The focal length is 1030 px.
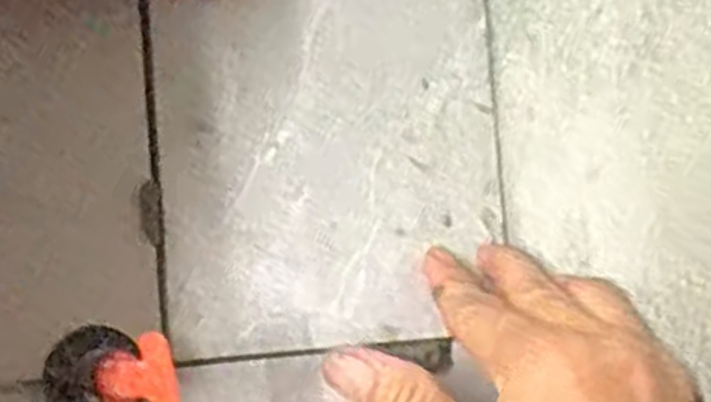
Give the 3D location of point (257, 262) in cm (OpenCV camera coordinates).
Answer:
(-3.4, 2.1, 35.4)

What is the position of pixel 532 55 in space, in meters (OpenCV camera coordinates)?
(0.070, -0.058, 0.416)

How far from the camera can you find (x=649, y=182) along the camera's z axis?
371mm

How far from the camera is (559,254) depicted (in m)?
0.40

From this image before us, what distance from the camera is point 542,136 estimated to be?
40.9 centimetres

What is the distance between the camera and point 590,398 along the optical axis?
0.977ft

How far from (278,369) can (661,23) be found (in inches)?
7.12

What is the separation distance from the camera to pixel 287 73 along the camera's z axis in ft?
1.22

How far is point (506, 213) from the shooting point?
0.42 metres

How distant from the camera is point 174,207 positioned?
1.115 feet

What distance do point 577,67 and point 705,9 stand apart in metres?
0.06

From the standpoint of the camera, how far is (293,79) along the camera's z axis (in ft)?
1.23

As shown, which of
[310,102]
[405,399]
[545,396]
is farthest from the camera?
[310,102]

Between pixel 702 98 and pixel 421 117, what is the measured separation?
0.10 m

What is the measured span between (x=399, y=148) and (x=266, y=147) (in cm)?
5.9

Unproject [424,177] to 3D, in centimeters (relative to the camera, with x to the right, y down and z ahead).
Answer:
(2.7, -0.9, 40.2)

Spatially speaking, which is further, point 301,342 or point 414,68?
point 414,68

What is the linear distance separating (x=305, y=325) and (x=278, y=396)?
0.03 m

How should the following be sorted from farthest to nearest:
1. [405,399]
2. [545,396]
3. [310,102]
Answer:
[310,102]
[405,399]
[545,396]

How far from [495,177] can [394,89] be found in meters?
0.06

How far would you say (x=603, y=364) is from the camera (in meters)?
0.30

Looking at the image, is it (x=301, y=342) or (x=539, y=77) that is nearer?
(x=301, y=342)

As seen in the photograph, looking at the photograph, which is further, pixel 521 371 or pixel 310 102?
pixel 310 102
